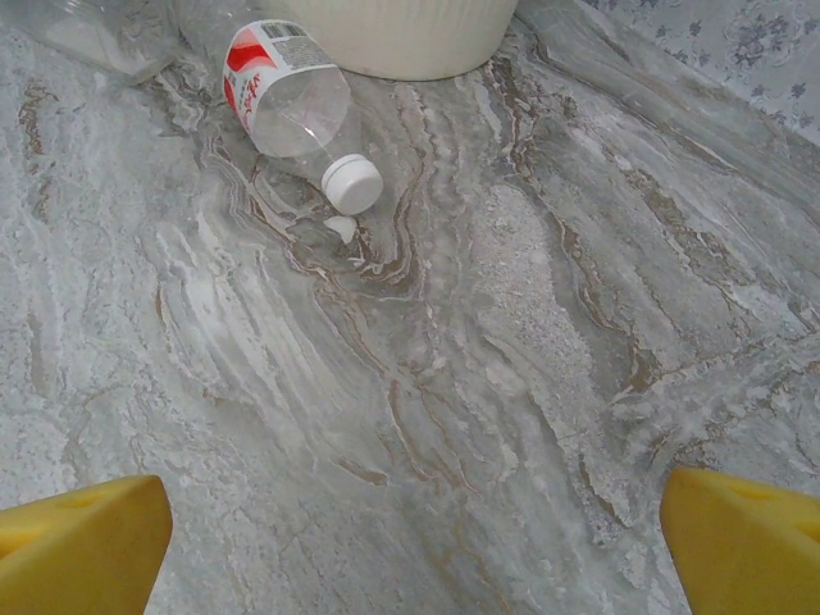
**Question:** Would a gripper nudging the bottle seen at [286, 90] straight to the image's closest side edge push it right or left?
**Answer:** left

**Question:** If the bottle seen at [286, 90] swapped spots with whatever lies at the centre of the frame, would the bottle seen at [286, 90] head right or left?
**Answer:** right

